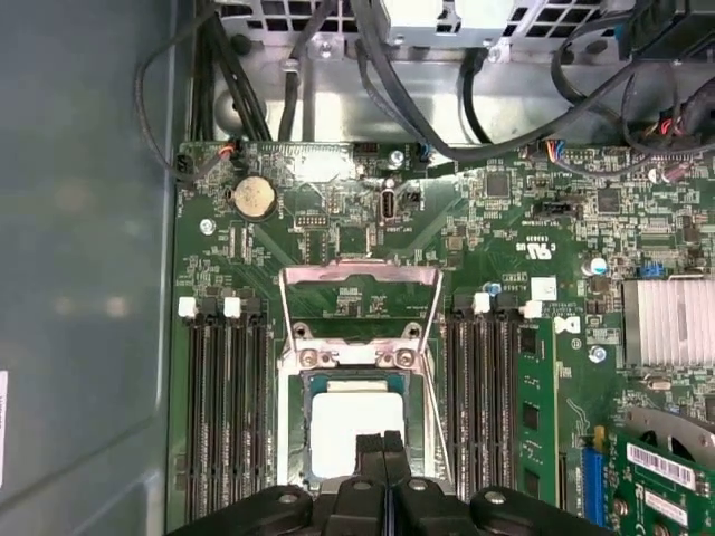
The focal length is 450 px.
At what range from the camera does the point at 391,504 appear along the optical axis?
10.7 centimetres

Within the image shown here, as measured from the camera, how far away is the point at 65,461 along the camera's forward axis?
13.7 cm

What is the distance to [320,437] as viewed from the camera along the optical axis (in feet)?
0.673

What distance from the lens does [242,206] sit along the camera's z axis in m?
0.216

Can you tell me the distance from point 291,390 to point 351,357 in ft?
0.109

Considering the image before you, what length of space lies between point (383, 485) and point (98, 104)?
155mm

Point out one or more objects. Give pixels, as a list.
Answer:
- cpu cover (348, 430)

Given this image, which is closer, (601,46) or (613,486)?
(613,486)

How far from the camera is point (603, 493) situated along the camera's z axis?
0.204 meters

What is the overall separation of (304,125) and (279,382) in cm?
13.6

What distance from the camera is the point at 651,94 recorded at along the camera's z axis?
23.9 cm

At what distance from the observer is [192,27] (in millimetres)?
208

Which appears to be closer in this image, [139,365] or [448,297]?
[139,365]

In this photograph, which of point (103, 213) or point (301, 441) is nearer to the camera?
point (103, 213)

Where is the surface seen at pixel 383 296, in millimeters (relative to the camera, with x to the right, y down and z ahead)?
(14, 12, 220)

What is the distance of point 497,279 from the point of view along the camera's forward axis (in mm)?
223

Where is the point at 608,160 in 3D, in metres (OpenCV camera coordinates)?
(0.132, -0.059, 0.230)

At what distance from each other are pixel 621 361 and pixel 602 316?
24 millimetres
